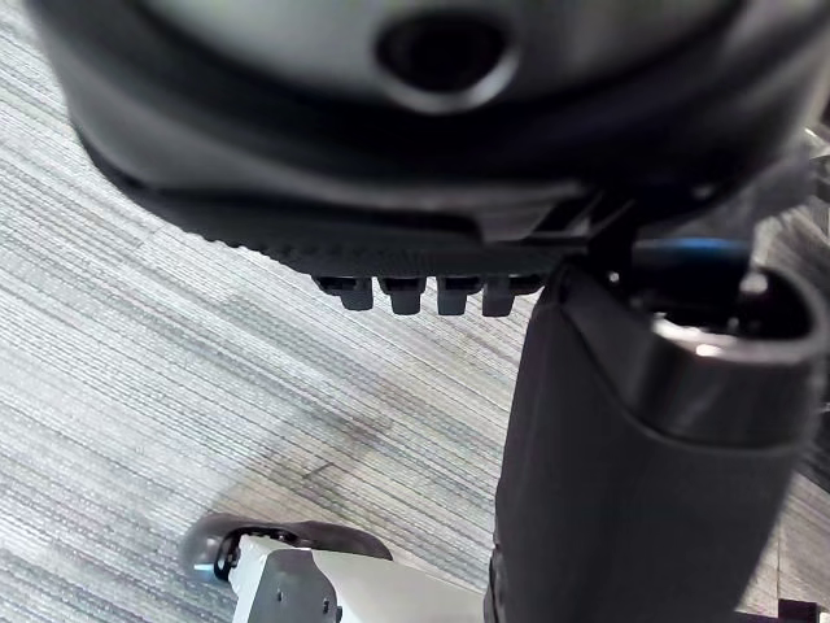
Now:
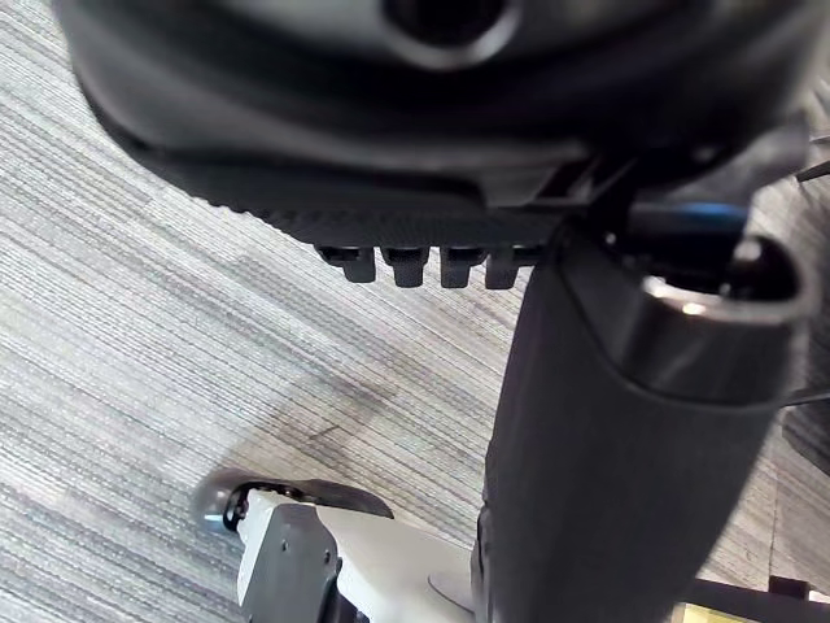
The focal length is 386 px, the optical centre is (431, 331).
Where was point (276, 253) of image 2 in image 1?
[267, 291]
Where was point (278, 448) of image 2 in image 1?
[270, 490]
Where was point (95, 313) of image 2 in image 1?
[83, 358]
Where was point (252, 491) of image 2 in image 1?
[244, 537]
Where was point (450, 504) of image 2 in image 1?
[450, 540]
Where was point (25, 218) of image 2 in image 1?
[14, 265]
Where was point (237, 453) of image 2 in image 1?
[228, 497]
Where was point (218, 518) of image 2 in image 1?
[208, 567]
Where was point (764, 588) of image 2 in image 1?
[774, 613]
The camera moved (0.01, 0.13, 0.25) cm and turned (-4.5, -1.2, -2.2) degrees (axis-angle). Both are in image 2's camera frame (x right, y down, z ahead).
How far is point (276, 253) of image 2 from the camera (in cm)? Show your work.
Match in image 1: (267, 291)
Lens distortion: small
With the camera's turn undone = (267, 291) rotated by (4.5, 1.2, 2.2) degrees = (277, 254)
Parallax in x = 277 - 276 = 1 px, too small to triangulate
Estimated depth ≈ 42.9 cm
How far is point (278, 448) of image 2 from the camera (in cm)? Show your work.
Match in image 1: (270, 490)
Lens distortion: small
With the camera's turn undone = (270, 490) rotated by (4.5, 1.2, 2.2) degrees = (279, 449)
Parallax in x = 279 - 278 = 1 px, too small to triangulate
Estimated depth ≈ 37.9 cm
